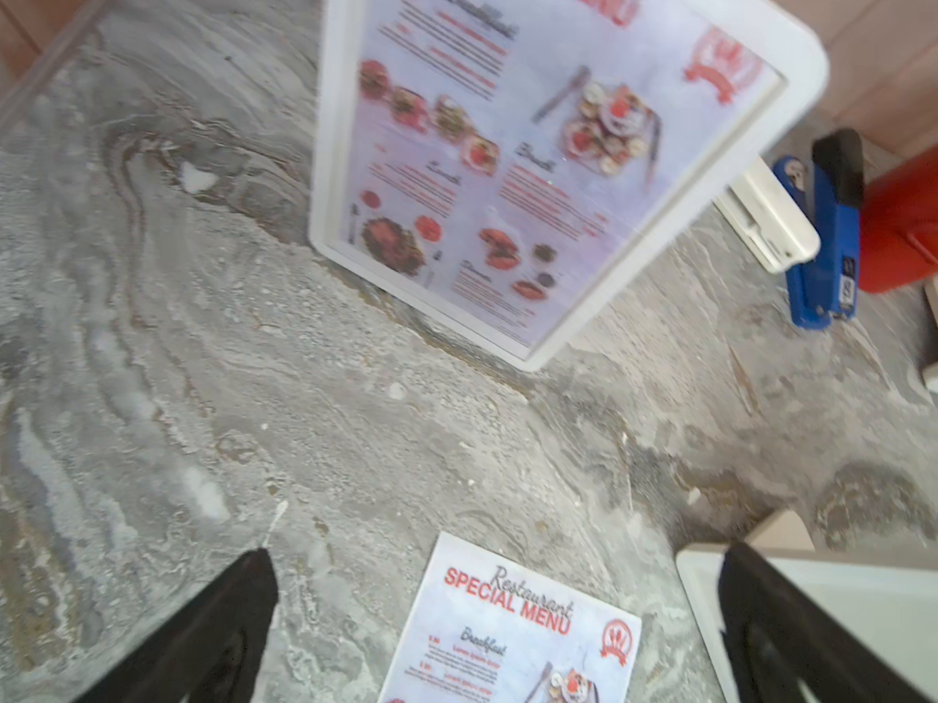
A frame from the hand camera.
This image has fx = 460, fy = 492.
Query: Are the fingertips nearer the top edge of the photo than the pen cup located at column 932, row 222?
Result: No.
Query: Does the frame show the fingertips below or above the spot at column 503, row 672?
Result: Above.
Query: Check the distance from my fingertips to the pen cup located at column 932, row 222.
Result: 407 millimetres.
